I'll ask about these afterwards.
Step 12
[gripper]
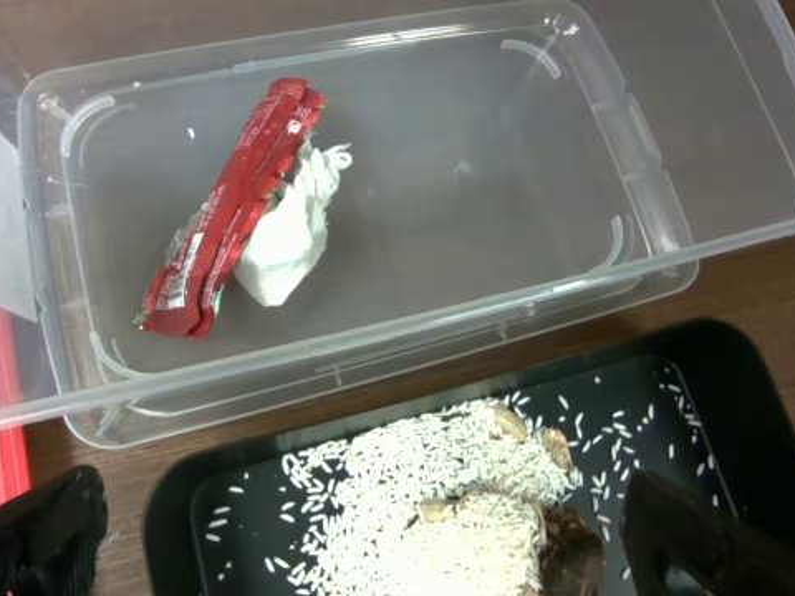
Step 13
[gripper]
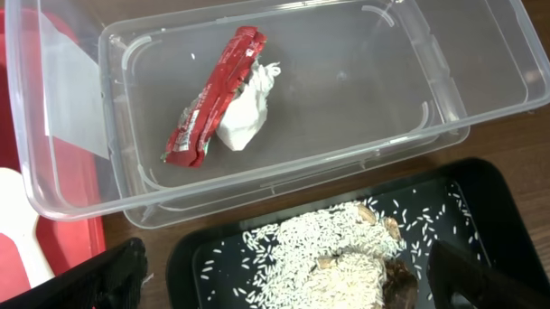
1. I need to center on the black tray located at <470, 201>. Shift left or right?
right
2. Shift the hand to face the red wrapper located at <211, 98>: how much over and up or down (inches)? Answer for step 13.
left: 2.2; up: 0.5
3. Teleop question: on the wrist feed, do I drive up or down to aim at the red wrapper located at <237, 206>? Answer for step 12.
up
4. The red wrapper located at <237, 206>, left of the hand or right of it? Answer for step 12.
left
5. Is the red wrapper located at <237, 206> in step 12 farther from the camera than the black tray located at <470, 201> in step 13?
no
